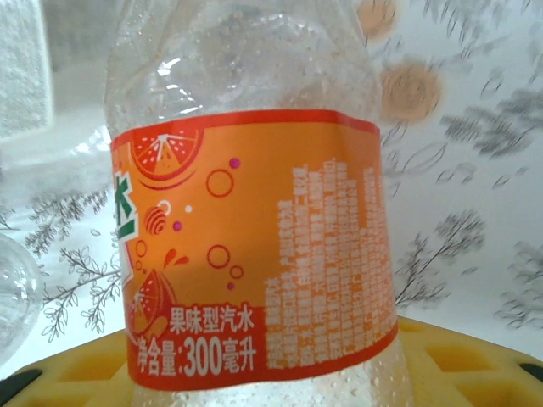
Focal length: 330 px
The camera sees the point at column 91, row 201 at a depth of 7 inches.
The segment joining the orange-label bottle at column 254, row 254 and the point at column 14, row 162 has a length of 8 inches.
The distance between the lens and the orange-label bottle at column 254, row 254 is 2 inches.
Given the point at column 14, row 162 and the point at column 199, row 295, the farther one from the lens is the point at column 14, row 162.
